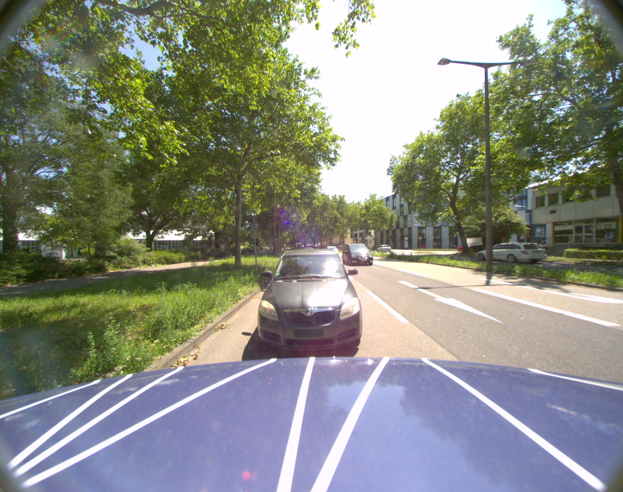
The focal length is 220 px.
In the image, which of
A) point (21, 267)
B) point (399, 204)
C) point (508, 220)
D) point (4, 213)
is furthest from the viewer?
point (399, 204)

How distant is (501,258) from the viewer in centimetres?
1668

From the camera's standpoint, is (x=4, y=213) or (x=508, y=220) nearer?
(x=4, y=213)

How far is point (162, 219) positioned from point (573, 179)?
37551mm

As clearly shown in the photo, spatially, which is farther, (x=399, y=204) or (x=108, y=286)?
(x=399, y=204)

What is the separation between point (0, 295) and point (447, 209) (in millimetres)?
39085

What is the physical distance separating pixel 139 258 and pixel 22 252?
5142 mm

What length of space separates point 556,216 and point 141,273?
135 feet

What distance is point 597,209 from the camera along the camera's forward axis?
863 inches

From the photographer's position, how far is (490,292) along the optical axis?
7210 mm

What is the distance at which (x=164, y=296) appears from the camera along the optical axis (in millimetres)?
6598

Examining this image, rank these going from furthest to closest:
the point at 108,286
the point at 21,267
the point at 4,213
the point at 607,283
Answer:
the point at 4,213 > the point at 21,267 > the point at 108,286 > the point at 607,283

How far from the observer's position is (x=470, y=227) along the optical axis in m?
37.2

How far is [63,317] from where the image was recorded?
4.90 m

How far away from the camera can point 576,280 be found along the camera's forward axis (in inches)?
301

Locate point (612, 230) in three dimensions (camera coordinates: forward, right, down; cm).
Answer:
(2146, 2939, -177)

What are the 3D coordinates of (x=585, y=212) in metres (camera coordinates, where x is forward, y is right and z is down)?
(22.89, 28.57, -3.82)

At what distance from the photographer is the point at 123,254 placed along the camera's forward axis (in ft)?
49.1

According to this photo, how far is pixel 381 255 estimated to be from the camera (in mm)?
27744

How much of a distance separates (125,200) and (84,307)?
12.4 metres

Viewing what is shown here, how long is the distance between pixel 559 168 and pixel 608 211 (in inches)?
456

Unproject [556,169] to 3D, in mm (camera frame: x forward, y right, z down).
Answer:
(16426, 18285, -5883)

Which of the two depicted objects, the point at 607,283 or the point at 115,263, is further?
the point at 115,263
